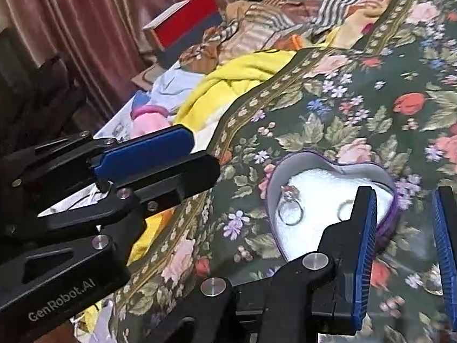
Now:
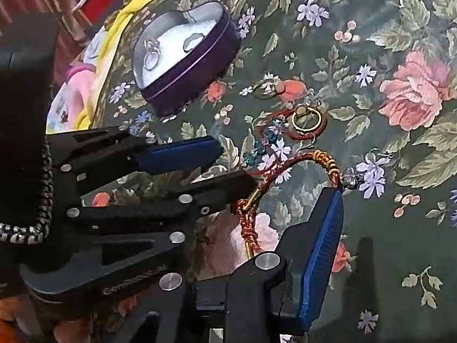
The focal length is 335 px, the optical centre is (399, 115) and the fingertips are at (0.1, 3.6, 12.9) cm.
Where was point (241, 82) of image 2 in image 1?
[406, 268]
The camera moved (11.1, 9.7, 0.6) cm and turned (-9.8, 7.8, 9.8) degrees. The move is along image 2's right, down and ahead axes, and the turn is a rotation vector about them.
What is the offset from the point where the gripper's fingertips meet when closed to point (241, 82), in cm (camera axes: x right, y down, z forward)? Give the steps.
In image 1: (406, 268)
Lens distortion: too large to triangulate
Depth: about 23.8 cm
Right of the camera: about -12.2 cm
Down from the camera: about -2.6 cm
From the fingertips = (right, down, depth) - fingertips = (-12.2, -2.6, 23.8) - (0.1, 3.6, 12.9) = (-12.3, -6.2, 10.9) cm
Between the fingers? no
